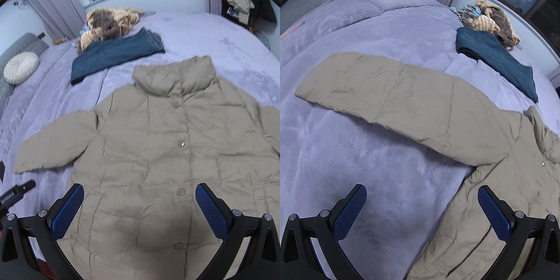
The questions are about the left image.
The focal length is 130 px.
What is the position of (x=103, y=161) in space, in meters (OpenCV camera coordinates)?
(-0.084, 0.047, 0.290)

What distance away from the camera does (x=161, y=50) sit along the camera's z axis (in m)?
0.448

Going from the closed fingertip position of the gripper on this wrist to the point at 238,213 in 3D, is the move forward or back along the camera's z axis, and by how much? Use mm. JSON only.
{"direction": "back", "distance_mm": 71}

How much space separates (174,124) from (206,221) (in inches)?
8.67

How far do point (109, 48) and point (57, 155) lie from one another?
0.528 metres

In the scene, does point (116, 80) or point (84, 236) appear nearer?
point (84, 236)

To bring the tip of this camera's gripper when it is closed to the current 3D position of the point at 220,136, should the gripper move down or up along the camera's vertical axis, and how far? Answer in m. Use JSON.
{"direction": "up", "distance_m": 0.051}

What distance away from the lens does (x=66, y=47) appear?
2.967 ft

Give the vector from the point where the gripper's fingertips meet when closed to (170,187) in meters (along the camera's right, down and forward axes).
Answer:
(0.057, 0.044, 0.099)

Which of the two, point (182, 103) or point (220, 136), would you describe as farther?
point (182, 103)

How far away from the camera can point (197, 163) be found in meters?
0.240

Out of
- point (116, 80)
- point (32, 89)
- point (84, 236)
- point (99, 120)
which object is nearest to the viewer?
point (84, 236)

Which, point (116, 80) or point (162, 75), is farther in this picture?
point (116, 80)

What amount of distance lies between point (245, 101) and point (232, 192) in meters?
0.238

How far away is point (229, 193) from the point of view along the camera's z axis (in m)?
0.187

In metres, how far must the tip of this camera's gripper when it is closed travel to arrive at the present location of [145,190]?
0.119

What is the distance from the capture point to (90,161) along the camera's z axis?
0.298 metres

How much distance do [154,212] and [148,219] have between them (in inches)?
0.72

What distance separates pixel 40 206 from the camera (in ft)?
0.968

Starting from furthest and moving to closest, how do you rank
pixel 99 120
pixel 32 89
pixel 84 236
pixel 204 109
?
1. pixel 32 89
2. pixel 99 120
3. pixel 204 109
4. pixel 84 236

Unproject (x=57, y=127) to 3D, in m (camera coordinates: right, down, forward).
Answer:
(-0.267, -0.044, 0.366)

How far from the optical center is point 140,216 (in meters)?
0.211

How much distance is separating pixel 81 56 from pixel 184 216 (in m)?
0.754

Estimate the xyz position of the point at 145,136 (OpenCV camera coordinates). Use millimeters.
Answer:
(14, -9, 303)

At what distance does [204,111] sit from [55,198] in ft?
1.545

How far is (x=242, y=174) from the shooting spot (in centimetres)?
19.9

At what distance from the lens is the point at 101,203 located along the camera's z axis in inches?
9.56
